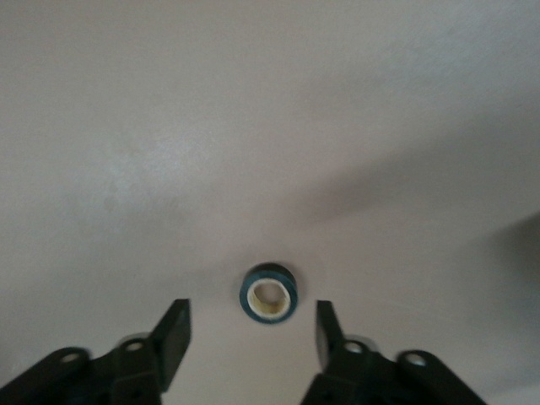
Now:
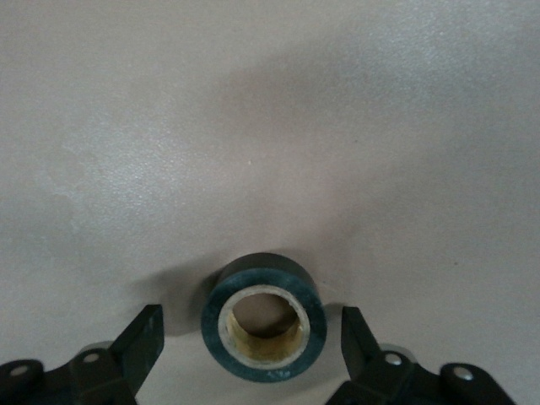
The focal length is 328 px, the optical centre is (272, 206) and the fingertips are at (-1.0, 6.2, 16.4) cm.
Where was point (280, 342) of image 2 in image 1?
[275, 306]
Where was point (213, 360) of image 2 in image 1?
[243, 312]
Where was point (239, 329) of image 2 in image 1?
[256, 298]
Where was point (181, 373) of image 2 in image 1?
[229, 317]
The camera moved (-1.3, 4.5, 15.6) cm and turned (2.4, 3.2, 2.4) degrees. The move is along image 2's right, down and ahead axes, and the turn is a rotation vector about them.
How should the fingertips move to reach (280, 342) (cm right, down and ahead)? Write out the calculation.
In image 1: (275, 306)
Lens distortion: small
Corrected for the turn = (275, 306) rotated by (-2.4, -3.2, -2.4) degrees = (261, 321)
Disparity in y = 321 − 342 = -21 px
Pixels from centre = 321 − 206 = 115 px
Depth = (focal length × move down − pixels from centre × move ahead) ÷ disparity = (328 × 4.5 − 115 × 15.6) ÷ (-21) = (1476 − 1794) ÷ (-21) = -318 ÷ (-21) = 15.1 cm
Right of the camera = (x − centre x) × depth ÷ focal length = (280 − 272) × 15.1 ÷ 328 = 0.4 cm
Down from the camera = (y − centre y) × depth ÷ focal length = (342 − 206) × 15.1 ÷ 328 = 6.3 cm
From the fingertips = (right, down, depth) − fingertips = (0.4, 6.3, 15.1) − (-1.0, 6.2, 16.4) = (1.4, 0.1, -1.3) cm
Between the fingers? yes
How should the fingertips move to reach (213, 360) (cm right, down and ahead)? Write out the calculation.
In image 1: (243, 312)
Lens distortion: small
Corrected for the turn = (243, 312) rotated by (-2.4, -3.2, -2.4) degrees = (229, 330)
Disparity in y = 330 − 360 = -30 px
Pixels from centre = 330 − 206 = 124 px
Depth = (focal length × move down − pixels from centre × move ahead) ÷ disparity = (328 × 4.5 − 124 × 15.6) ÷ (-30) = (1476 − 1934.4) ÷ (-30) = -458.4 ÷ (-30) = 15.3 cm
Right of the camera = (x − centre x) × depth ÷ focal length = (213 − 272) × 15.3 ÷ 328 = -2.8 cm
Down from the camera = (y − centre y) × depth ÷ focal length = (360 − 206) × 15.3 ÷ 328 = 7.2 cm
From the fingertips = (right, down, depth) − fingertips = (-2.8, 7.2, 15.3) − (-1.0, 6.2, 16.4) = (-1.8, 1.0, -1.1) cm
Between the fingers? yes
